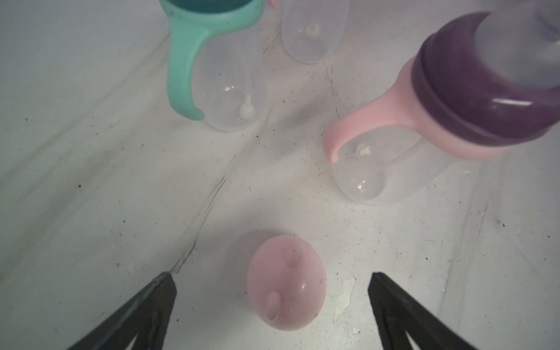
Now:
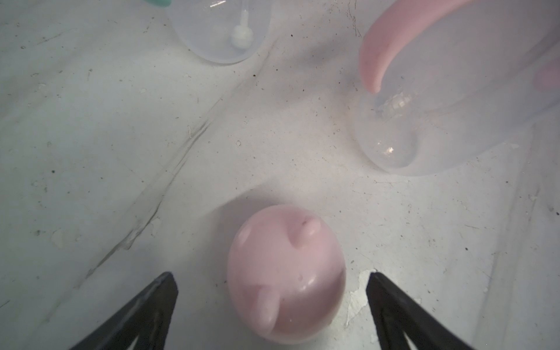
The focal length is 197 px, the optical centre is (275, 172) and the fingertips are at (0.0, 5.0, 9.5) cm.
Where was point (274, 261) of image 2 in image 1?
[277, 276]
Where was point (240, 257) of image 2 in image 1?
[254, 274]
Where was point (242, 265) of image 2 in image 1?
[256, 279]
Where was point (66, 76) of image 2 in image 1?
[127, 151]
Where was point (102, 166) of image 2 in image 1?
[156, 214]
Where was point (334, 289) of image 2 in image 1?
[317, 293]
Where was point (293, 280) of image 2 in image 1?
[289, 287]
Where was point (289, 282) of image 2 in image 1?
[287, 289]
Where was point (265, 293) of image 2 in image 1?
[271, 297]
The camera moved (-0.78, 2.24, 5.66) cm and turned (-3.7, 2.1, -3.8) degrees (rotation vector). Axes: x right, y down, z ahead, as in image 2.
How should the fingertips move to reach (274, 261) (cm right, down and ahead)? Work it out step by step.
Match in image 1: (277, 276)
Lens distortion: small
Without the rotation = (277, 276) rotated by (3.7, -2.1, 3.8) degrees = (264, 260)
Parallax in x = 264 - 274 = -10 px
Pixels from centre = 264 - 275 = -11 px
Depth = (focal length × move right - pixels from centre × move ahead) / parallax = (197 × (-0.78) - (-11) × 5.66) / (-10) = (-153.66 - (-62.26)) / (-10) = -91.4 / (-10) = 9.1 cm
Right of the camera ≈ 0.0 cm
Down from the camera ≈ 3.9 cm
From the fingertips = (right, down, depth) - fingertips = (0.0, 3.9, 9.1) - (0.0, 5.0, 9.5) = (0.0, -1.1, -0.4) cm
Between the fingers? maybe
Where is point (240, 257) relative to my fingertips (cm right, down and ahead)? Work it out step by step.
Match in image 1: (254, 274)
Lens distortion: small
Without the rotation = (254, 274) rotated by (3.7, -2.1, 3.8) degrees = (241, 257)
Parallax in x = 241 - 240 = 1 px, too small to triangulate
Estimated depth ≈ 9.3 cm
Right of the camera ≈ -1.7 cm
Down from the camera ≈ 3.8 cm
From the fingertips = (right, down, depth) - fingertips = (-1.7, 3.8, 9.3) - (0.0, 5.0, 9.5) = (-1.7, -1.2, -0.2) cm
Between the fingers? maybe
